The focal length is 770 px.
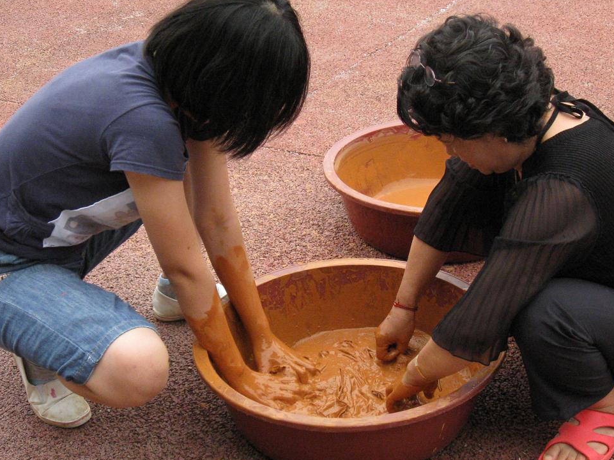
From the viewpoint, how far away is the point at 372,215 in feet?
9.72

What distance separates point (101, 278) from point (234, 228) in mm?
908

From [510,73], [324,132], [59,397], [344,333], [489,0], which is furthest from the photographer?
[489,0]

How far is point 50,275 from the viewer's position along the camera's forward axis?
2.08 m

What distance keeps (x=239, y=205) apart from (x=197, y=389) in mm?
1211

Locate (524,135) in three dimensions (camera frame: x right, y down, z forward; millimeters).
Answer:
(516, -225, 1824)

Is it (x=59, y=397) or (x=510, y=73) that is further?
(x=59, y=397)

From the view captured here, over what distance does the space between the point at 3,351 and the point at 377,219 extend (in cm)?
140

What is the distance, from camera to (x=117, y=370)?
6.35 feet

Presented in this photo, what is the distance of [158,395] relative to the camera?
241 centimetres

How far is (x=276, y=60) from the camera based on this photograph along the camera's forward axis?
67.6 inches

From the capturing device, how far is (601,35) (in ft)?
17.1

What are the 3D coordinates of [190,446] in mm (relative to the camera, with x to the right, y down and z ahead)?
(-329, 614, 2195)

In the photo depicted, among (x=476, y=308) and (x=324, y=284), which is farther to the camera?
(x=324, y=284)

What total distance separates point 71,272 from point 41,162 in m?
0.38

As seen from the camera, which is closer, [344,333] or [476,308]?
[476,308]

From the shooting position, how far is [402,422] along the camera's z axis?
1824 millimetres

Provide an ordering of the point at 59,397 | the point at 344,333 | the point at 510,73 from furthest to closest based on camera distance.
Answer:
the point at 344,333 → the point at 59,397 → the point at 510,73

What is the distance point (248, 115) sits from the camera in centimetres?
178

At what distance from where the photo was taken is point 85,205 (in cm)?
199

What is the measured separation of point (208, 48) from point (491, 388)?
52.9 inches

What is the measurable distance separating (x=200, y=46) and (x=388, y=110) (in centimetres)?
268

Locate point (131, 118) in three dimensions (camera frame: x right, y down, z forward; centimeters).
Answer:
(-41, -26, 181)
